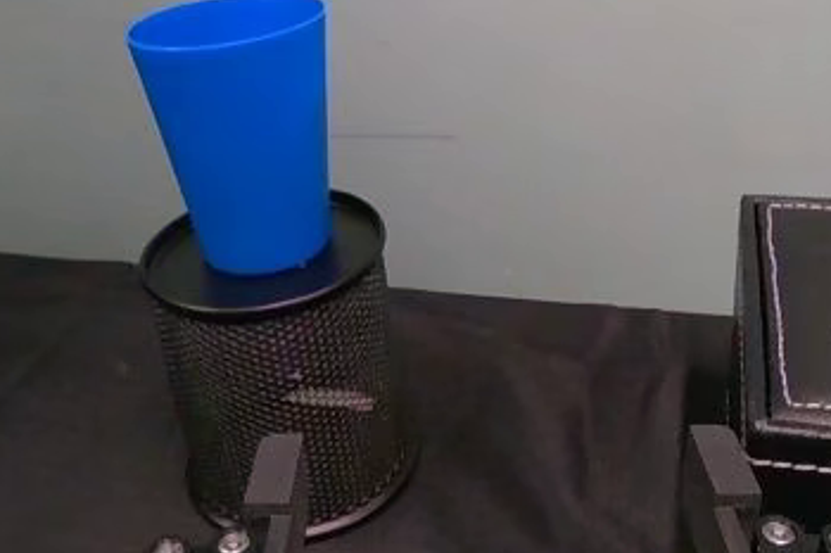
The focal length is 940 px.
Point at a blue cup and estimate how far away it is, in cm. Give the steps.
Pixel: (229, 65)
Edge pixels: (162, 136), (326, 132)
Size in the image = sqrt((326 - 162)^2 + (136 - 132)^2) = 164 px
Physical size: about 5.0 cm
Distance from the camera = focal length * physical size / size in the image = 940 * 5.0 / 164 = 28.7 cm
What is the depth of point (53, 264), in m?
0.52
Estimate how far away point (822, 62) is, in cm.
66.4
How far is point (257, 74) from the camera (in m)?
0.27
